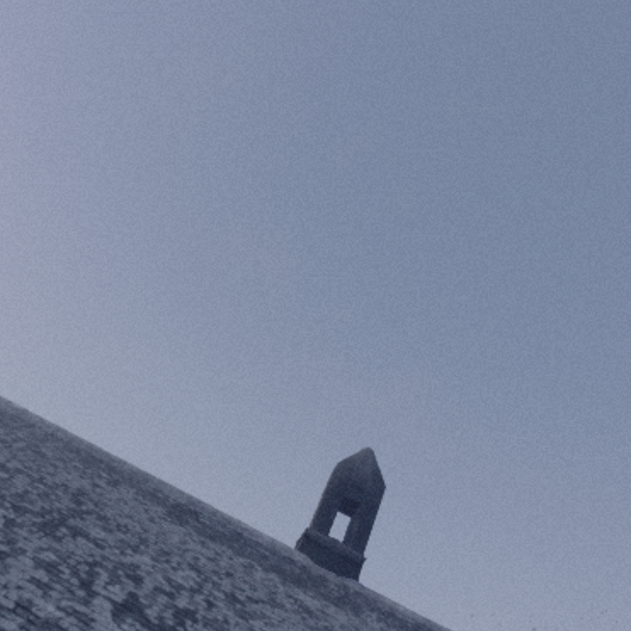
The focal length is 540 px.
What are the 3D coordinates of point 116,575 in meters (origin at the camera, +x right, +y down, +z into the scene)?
(-4.05, 5.28, 11.37)

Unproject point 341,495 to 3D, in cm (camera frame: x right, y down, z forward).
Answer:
(78, 543, 1673)

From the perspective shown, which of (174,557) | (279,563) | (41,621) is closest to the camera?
(41,621)

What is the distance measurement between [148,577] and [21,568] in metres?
2.57

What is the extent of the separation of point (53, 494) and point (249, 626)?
18.0 ft

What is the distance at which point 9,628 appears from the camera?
29.5ft

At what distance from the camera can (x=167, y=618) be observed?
10.9 m

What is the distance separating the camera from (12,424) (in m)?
15.4

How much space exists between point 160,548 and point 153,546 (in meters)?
0.17

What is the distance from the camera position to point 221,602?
1215cm

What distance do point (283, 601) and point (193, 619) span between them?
2822mm

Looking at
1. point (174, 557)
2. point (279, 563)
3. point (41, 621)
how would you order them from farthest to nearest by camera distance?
point (279, 563) → point (174, 557) → point (41, 621)

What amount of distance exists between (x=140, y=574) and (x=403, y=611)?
733 centimetres

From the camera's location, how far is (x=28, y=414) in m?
16.2

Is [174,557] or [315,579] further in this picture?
[315,579]

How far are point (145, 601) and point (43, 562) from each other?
2.10 metres

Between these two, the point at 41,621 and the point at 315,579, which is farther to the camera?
the point at 315,579

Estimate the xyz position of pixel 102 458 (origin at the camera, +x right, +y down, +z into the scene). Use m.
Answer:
(-6.05, 4.05, 15.76)

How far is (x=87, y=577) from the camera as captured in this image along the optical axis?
10918mm

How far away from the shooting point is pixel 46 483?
13.4 m

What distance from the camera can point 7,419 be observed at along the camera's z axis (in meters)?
15.6

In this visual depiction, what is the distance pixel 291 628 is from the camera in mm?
12458
